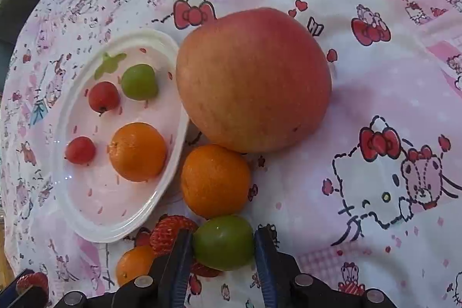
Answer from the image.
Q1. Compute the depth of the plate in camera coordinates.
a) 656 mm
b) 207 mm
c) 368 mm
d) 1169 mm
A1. b

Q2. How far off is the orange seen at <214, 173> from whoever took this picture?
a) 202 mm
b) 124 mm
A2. b

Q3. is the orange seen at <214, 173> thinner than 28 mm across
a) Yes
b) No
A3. b

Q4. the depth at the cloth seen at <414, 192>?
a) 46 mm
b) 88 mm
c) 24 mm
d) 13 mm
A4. b

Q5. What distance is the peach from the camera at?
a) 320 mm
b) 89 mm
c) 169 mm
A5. b

